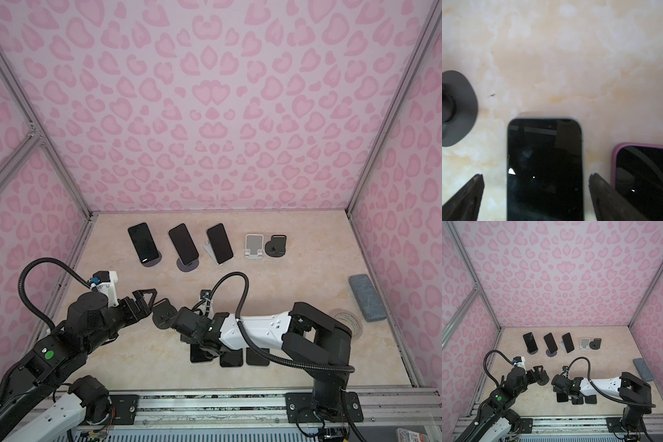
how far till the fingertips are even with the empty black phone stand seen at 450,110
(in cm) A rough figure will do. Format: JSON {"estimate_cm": 7}
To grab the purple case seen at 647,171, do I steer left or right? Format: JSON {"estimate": "right"}
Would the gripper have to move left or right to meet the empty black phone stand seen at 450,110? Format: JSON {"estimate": "left"}
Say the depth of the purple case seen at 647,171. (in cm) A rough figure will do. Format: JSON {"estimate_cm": 9}
